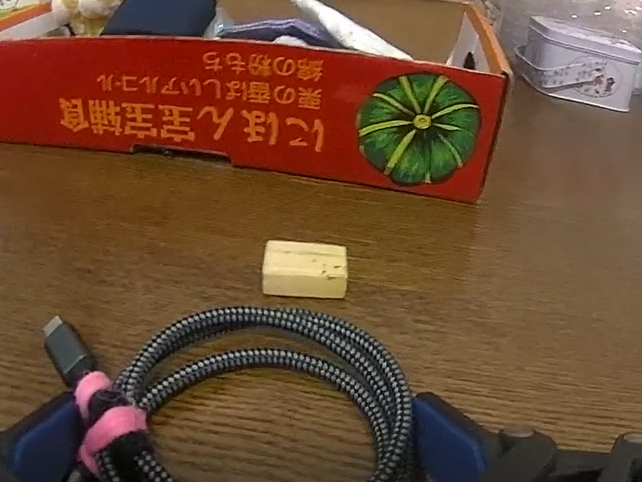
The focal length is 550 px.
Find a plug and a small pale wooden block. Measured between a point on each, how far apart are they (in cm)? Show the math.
Plug: pixel (66, 347), depth ≈ 14.6 cm
Small pale wooden block: pixel (305, 269), depth ≈ 20.1 cm
Difference across the image ≈ 7.4 cm
Depth difference = 20.1 - 14.6 = 5.5 cm
Distance = √(difference across the image² + depth difference²) = √(7.4² + 5.5²) = 9.2 cm
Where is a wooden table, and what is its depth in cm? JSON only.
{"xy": [582, 344], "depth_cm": 18.4}
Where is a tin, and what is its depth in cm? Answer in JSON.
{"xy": [582, 65], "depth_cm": 39.6}
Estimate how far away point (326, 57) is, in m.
0.237
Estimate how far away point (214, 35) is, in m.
0.339
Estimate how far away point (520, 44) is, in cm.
46.8
